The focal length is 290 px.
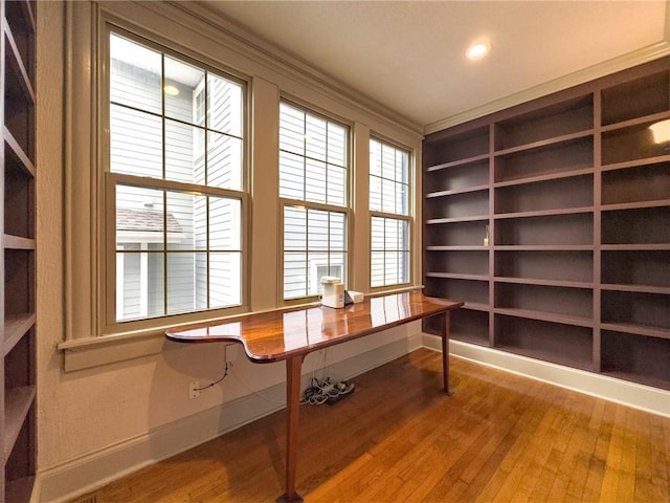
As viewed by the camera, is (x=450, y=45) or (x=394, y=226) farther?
(x=394, y=226)

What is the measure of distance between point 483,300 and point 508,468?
2041 millimetres

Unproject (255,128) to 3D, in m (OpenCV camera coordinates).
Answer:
(-0.57, -0.89, 2.09)

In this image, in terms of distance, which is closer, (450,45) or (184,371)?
(184,371)

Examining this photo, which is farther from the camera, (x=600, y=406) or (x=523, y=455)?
(x=600, y=406)

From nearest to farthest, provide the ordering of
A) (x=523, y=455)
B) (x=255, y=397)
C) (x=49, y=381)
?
(x=49, y=381), (x=523, y=455), (x=255, y=397)

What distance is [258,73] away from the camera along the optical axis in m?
2.10

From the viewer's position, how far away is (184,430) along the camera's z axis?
1759 mm

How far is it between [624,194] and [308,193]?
107 inches

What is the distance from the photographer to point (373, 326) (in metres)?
1.71

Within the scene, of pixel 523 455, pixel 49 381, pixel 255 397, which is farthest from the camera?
pixel 255 397

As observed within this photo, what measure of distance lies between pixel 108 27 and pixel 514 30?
2.50 metres

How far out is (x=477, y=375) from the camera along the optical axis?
2.81 meters

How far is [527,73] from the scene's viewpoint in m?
2.48

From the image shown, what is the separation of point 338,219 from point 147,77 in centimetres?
174

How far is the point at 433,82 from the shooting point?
2.62 meters

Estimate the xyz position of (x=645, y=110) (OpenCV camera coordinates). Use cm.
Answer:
(260, -118, 241)

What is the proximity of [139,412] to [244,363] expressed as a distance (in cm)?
62

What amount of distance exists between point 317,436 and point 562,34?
321cm

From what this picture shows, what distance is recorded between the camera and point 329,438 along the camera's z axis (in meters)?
1.87

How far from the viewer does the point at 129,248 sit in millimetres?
1649

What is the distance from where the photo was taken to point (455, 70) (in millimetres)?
2438

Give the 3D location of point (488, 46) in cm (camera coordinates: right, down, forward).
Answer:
(113, -151, 213)
